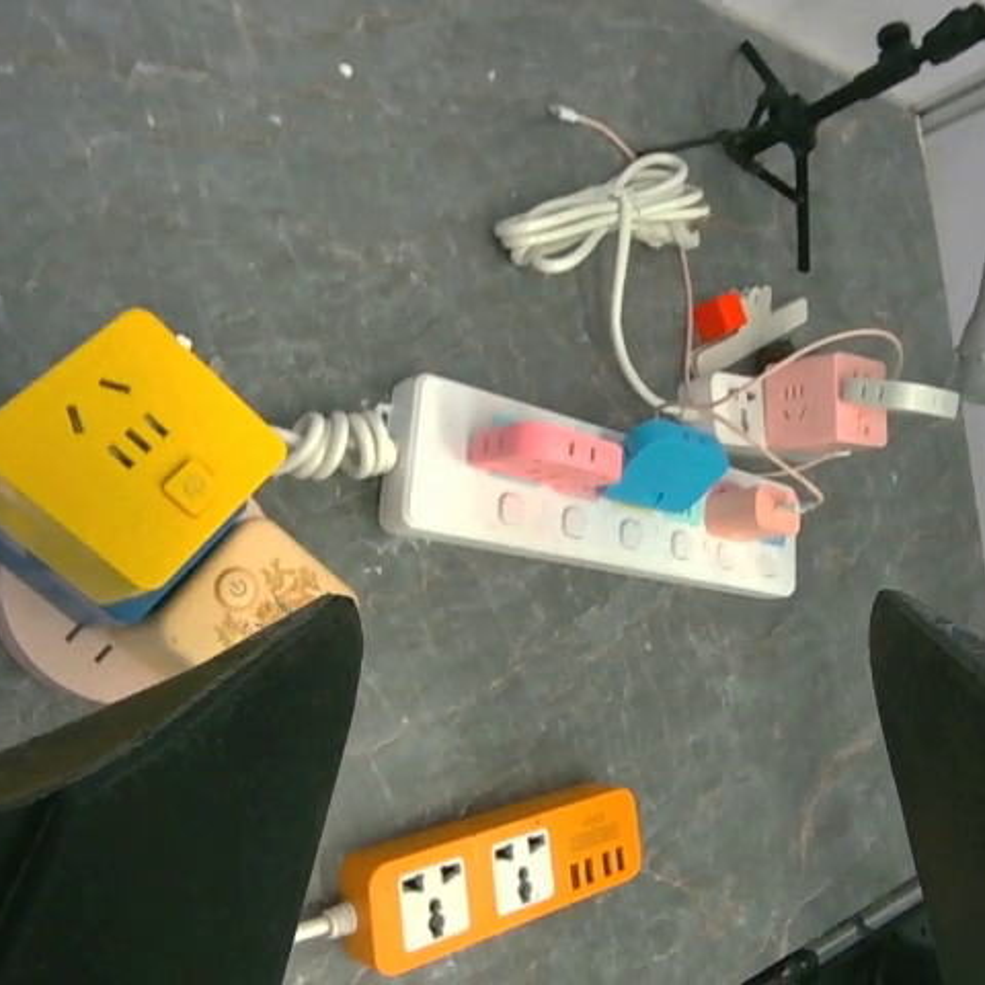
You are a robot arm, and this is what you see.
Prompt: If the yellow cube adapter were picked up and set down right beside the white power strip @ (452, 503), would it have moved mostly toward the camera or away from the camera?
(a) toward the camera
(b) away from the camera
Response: b

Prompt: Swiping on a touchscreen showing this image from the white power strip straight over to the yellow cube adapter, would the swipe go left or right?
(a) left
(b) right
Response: a

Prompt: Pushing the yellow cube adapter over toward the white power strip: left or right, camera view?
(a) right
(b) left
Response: a

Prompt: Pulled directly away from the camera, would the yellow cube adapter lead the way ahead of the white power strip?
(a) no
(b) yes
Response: a

